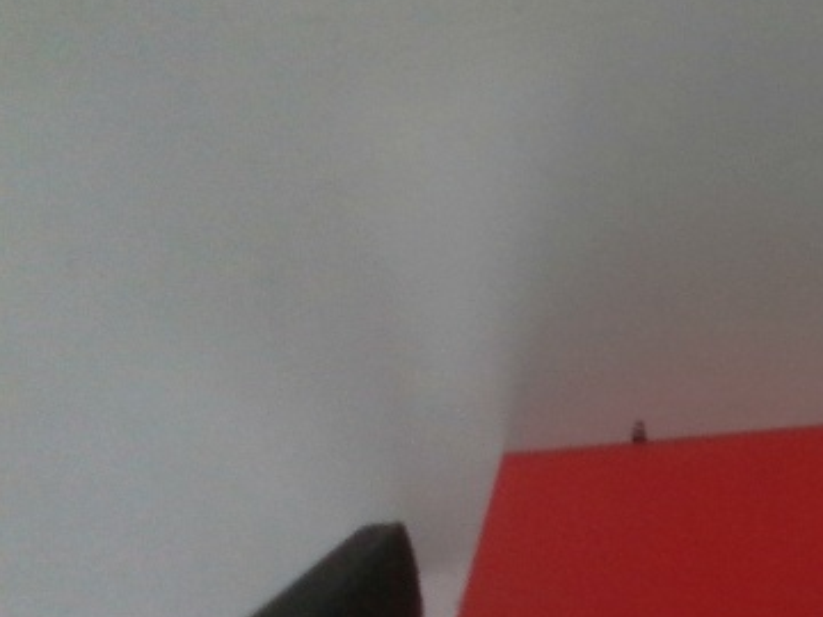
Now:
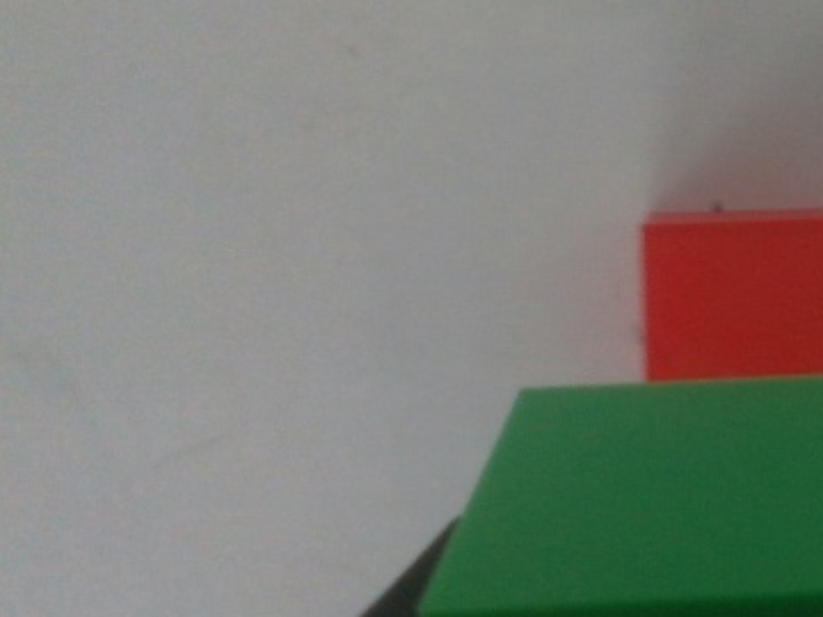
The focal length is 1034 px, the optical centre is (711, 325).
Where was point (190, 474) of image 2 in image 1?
out of view
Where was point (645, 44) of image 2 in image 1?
[548, 95]
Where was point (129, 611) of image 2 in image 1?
out of view
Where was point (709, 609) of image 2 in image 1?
moved
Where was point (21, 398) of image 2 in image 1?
out of view
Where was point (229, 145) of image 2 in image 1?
out of view
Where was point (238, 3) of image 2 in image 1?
out of view
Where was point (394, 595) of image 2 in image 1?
on the gripper
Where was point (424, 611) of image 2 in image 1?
on the gripper
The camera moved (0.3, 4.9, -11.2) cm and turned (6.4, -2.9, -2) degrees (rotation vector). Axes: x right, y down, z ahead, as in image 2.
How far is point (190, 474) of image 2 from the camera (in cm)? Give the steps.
Match in image 1: out of view, so can't triangulate
Depth: about 23.1 cm
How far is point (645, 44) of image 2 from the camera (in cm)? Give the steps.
Match in image 1: (548, 95)
Lens distortion: small
With the camera's turn undone = (548, 95) rotated by (-6.4, 2.9, 2) degrees = (610, 210)
Shift in y = 210 - 44 = 166 px
Pixels from centre = 210 - 325 = -115 px
Depth = (focal length * move down - pixels from centre * move ahead) / shift = (1034 * 4.9 - (-115) * (-11.2)) / 166 = (5066.6 - 1288) / 166 = 3778.6 / 166 = 22.8 cm
